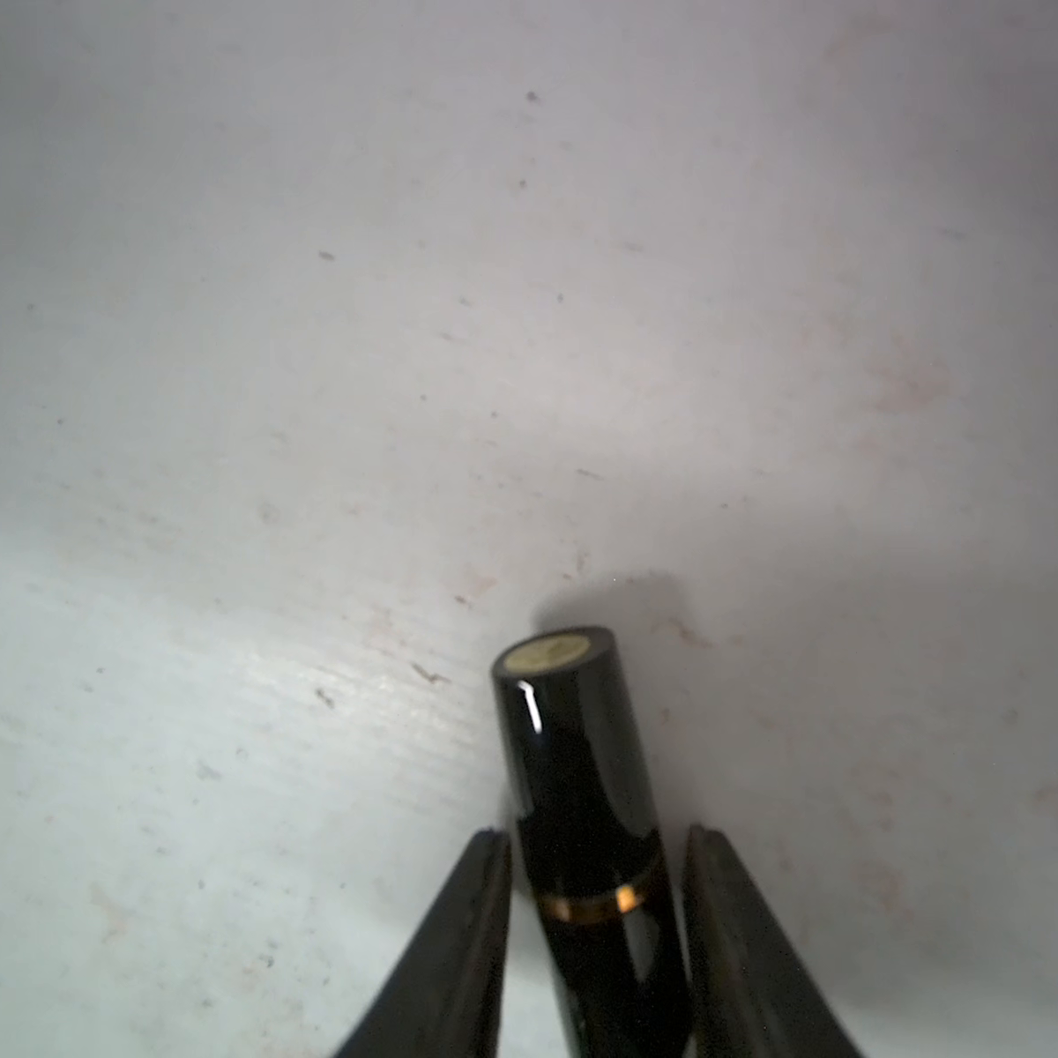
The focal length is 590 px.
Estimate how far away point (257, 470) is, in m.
0.09
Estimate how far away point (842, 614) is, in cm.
8.8
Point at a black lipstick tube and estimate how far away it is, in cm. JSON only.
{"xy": [594, 861], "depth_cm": 7.7}
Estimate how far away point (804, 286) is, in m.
0.08
